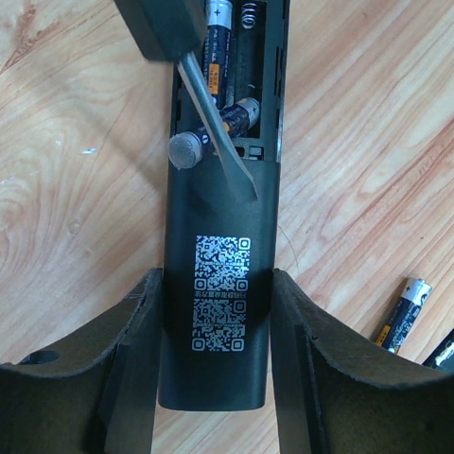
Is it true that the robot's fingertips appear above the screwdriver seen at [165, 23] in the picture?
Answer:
no
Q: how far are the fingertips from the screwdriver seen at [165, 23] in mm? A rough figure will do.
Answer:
88 mm
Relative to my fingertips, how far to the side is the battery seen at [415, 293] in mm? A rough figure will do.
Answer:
80 mm to the right
